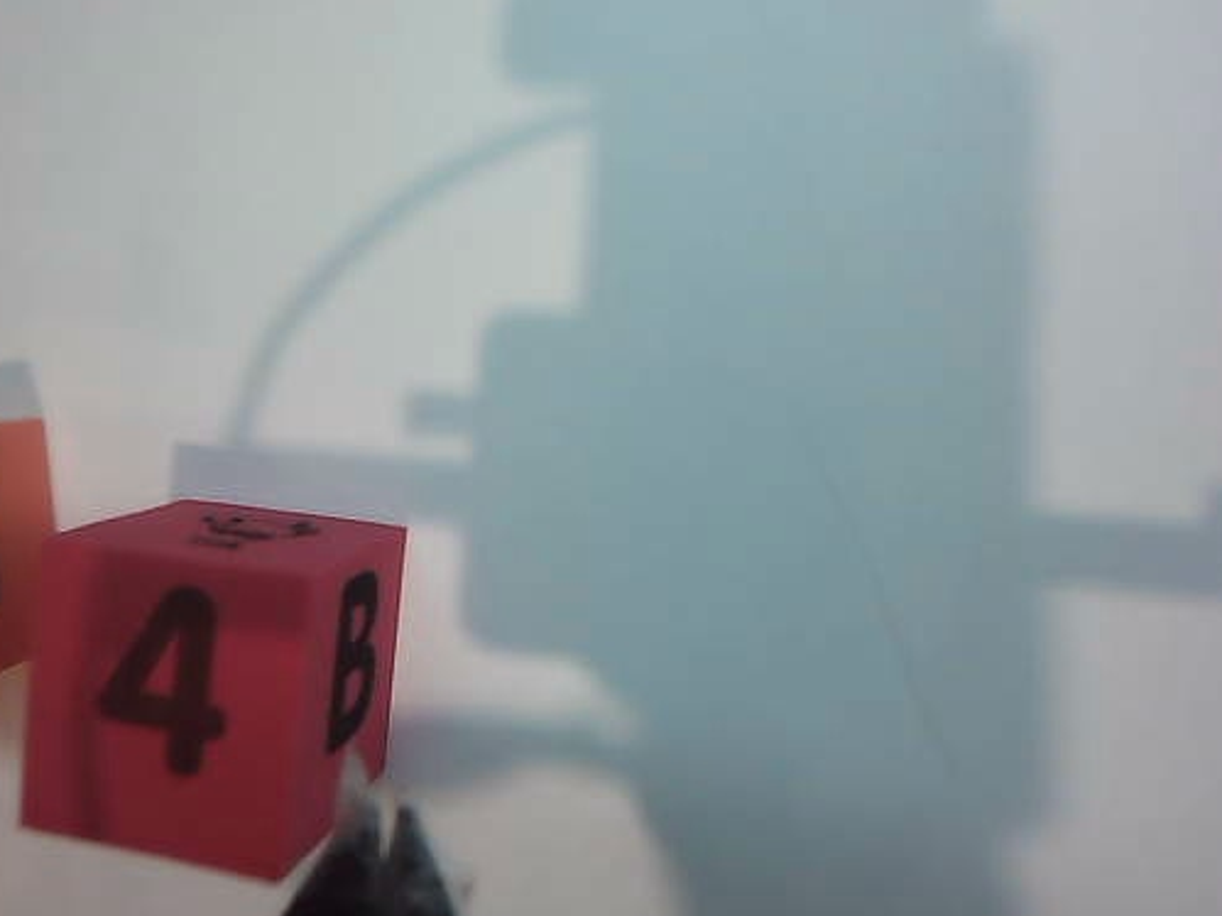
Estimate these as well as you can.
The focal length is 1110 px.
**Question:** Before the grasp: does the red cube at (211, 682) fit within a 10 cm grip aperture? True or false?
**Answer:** true

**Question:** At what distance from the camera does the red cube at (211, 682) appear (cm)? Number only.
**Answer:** 18.1

